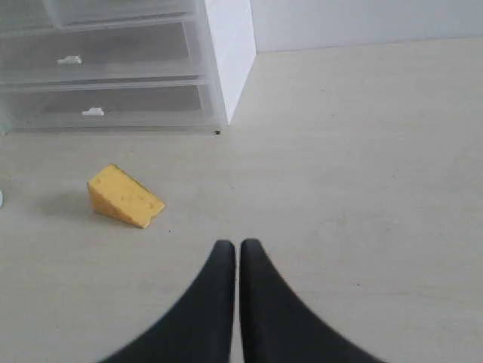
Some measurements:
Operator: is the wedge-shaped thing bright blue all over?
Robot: no, it's yellow-orange
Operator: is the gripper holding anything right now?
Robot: no, it's empty
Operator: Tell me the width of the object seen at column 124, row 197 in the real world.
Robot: 5 centimeters
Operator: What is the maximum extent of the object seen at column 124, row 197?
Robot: 7 centimeters
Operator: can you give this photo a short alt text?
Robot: A wedge-shaped block sits on a pale surface near a set of grey drawers, with dark gripper fingers in front.
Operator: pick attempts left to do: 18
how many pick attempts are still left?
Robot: There are 18 pick attempts left.
